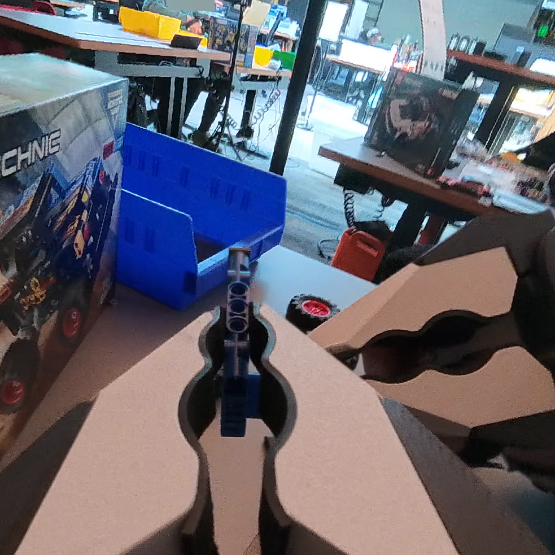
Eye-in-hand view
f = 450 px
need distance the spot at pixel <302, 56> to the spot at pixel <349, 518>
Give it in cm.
About 154.2 cm

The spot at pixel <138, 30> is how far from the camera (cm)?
About 285.6 cm

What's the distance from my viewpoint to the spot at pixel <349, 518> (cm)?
About 6.6 cm

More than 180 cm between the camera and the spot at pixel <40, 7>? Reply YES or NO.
YES

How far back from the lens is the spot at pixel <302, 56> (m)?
About 1.466 m

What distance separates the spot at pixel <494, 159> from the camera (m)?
About 2.307 m

